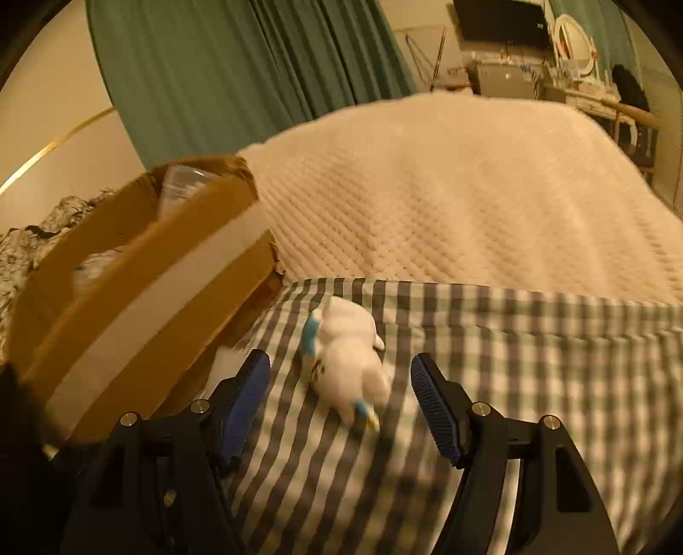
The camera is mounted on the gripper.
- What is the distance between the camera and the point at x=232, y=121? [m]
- Close to 1.166 m.
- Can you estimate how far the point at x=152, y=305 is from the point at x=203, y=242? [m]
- approx 0.047 m
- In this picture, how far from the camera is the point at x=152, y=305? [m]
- It's roughly 0.112 m from the lens.
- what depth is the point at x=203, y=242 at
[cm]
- Estimated at 13.7 cm.
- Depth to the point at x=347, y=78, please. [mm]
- Depth: 1539 mm.
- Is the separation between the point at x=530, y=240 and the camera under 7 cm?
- No
